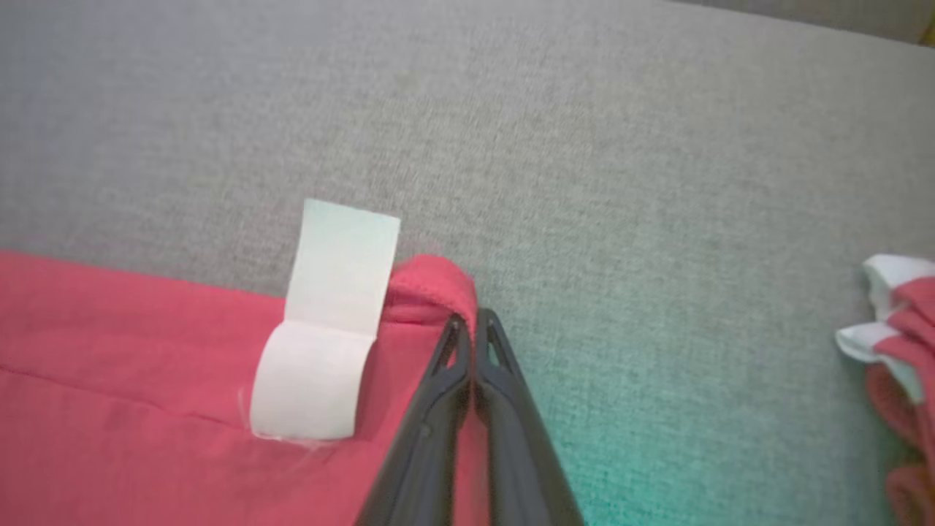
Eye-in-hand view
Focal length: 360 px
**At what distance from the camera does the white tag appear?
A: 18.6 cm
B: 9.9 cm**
B

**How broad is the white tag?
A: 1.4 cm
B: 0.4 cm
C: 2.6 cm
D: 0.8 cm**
C

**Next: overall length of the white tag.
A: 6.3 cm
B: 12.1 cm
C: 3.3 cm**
A

